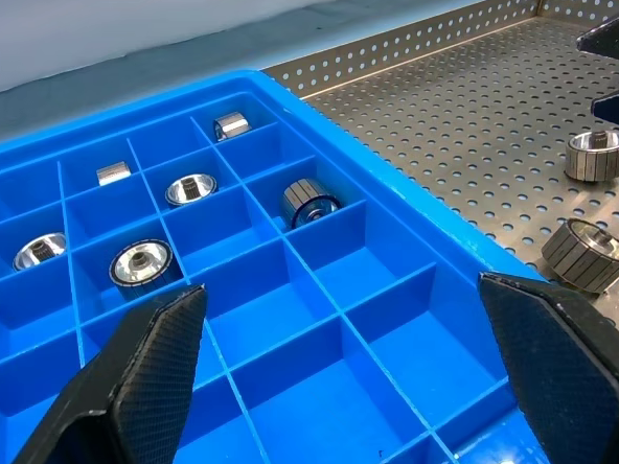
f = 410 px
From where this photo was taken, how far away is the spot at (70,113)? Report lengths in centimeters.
50.8
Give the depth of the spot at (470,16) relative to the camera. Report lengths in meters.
0.535
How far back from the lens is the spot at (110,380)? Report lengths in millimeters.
63
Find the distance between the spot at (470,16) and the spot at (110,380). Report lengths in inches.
24.1
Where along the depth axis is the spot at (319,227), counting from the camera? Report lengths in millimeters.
225
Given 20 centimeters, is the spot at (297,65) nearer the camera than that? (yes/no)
No
